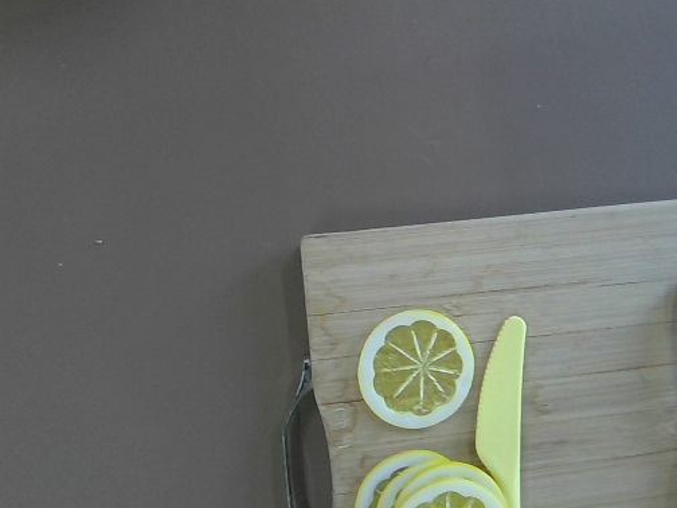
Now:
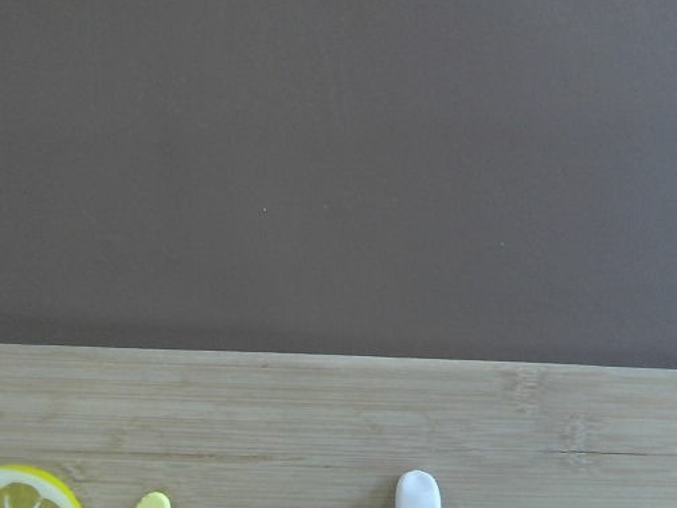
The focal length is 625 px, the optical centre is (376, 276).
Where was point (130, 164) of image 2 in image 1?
[436, 81]
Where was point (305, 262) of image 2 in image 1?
[576, 139]
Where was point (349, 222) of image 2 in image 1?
[603, 103]
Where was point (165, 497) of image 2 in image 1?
[522, 319]
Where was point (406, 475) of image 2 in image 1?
out of view
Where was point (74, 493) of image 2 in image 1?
[457, 324]
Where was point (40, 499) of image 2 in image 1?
[437, 330]
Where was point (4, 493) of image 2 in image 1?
[411, 329]
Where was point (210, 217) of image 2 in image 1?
[500, 114]
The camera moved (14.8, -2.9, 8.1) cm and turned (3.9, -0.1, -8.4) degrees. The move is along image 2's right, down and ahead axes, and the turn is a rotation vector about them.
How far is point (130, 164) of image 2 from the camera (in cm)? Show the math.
In image 1: (436, 81)
Lens distortion: small
With the camera's turn undone = (436, 81) rotated by (-3.9, 0.1, 8.4) degrees = (460, 137)
Parallax in x = 460 - 130 = 330 px
Pixels from centre = 460 - 376 = 84 px
Depth = (focal length · move right - pixels from centre · move ahead) / parallax = (625 · 14.8 - 84 · 8.1) / 330 = (9250 - 680.4) / 330 = 8569.6 / 330 = 26.0 cm
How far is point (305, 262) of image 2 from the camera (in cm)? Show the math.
In image 1: (576, 139)
Lens distortion: small
With the camera's turn undone = (576, 139) rotated by (-3.9, 0.1, 8.4) degrees = (590, 213)
Parallax in x = 590 - 305 = 285 px
Pixels from centre = 590 - 376 = 214 px
Depth = (focal length · move right - pixels from centre · move ahead) / parallax = (625 · 14.8 - 214 · 8.1) / 285 = (9250 - 1733.4) / 285 = 7516.6 / 285 = 26.4 cm
